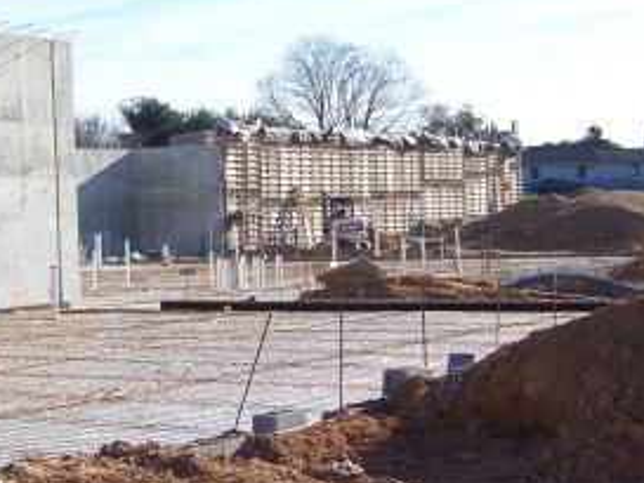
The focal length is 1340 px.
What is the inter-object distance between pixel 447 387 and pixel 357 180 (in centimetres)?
4299

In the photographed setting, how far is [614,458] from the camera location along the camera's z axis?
9.49 metres

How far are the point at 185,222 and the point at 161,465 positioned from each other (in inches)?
1625

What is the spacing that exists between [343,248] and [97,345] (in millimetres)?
29511

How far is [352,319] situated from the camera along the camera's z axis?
74.7 ft

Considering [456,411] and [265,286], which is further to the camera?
[265,286]

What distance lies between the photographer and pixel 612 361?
1027cm

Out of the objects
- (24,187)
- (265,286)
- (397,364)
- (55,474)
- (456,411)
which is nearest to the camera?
(55,474)

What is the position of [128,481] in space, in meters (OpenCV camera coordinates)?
(-1.26, 1.57, 8.61)

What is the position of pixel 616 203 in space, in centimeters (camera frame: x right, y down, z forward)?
(1099, -140, 5150)

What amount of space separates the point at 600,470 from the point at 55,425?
4.92 m

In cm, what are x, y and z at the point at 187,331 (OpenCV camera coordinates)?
(-211, 141, 2090)

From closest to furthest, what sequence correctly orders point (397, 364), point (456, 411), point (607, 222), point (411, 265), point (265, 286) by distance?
point (456, 411)
point (397, 364)
point (265, 286)
point (411, 265)
point (607, 222)

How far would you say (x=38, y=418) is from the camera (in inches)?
483

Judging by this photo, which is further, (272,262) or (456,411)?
(272,262)

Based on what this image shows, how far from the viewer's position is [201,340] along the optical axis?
63.5ft

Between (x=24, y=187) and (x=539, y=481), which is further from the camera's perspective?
(x=24, y=187)

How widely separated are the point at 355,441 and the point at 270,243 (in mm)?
39981

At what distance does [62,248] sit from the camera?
27.8m

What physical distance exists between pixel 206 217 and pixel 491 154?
1765cm

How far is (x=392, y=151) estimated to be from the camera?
5559cm

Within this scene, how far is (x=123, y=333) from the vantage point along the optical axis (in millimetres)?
20994

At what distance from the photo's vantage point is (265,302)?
25.2m
